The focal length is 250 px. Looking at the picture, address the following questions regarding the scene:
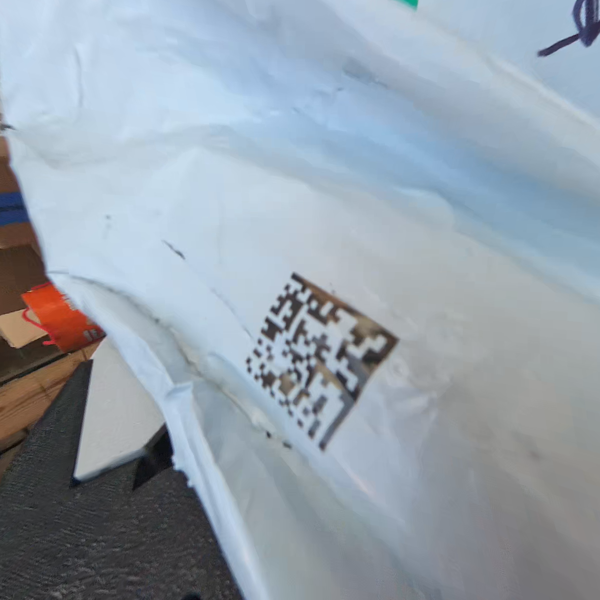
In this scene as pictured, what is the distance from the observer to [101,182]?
0.087 meters

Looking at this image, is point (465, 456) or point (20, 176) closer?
point (465, 456)

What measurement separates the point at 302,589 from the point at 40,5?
0.195m

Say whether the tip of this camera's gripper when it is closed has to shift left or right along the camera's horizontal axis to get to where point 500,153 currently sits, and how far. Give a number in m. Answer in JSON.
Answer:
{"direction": "right", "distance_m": 0.047}

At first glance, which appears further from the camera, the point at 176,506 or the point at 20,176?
the point at 20,176

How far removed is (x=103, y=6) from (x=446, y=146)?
12.0 cm

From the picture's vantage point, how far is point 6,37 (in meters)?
0.106

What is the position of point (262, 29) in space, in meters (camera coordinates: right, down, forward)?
(-0.010, -0.070, 0.066)

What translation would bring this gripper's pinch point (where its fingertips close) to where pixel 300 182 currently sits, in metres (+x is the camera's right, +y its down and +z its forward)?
(0.001, -0.019, -0.084)

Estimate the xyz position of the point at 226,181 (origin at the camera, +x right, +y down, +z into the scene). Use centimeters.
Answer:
(-2.0, -3.2, 6.8)

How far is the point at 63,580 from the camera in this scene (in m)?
0.038

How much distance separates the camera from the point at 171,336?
0.068m

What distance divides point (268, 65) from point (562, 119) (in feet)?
0.235

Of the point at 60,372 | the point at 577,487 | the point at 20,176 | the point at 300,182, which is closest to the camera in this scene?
the point at 577,487

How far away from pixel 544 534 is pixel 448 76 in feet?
0.302

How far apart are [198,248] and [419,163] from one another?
0.200 feet

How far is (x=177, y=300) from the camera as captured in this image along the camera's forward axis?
0.067 metres

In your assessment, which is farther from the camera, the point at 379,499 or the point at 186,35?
the point at 186,35

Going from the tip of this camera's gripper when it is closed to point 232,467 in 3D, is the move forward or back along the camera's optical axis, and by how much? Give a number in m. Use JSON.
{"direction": "back", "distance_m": 0.094}

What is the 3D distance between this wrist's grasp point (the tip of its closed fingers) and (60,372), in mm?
1753

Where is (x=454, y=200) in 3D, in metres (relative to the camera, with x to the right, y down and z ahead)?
(0.037, -0.024, 0.061)

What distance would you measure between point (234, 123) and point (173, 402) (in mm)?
77

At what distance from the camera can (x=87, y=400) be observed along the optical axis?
0.219 ft

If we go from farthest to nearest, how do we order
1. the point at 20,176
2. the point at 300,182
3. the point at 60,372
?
the point at 60,372 > the point at 20,176 > the point at 300,182

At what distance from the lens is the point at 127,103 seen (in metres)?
0.086

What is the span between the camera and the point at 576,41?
0.218 ft

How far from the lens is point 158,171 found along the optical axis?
0.252ft
